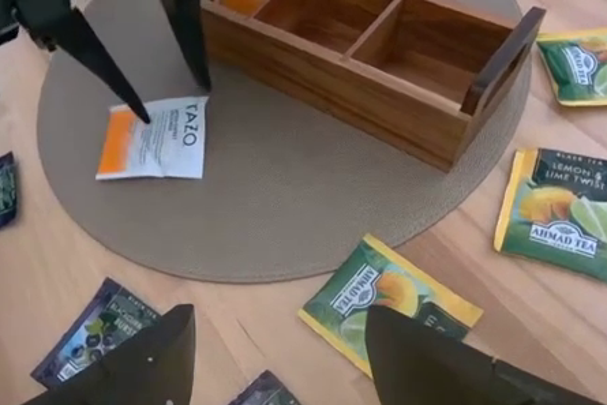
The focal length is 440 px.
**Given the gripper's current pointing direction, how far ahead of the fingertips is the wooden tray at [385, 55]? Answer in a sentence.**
Along where the gripper points, the separation between its tips and the wooden tray at [385, 55] is 23.5 cm.

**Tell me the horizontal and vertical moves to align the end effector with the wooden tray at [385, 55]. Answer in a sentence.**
The sideways and vertical offset from the gripper's axis to the wooden tray at [385, 55] is 8.5 cm to the right and 7.4 cm up.

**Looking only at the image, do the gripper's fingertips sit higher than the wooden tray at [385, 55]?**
No.

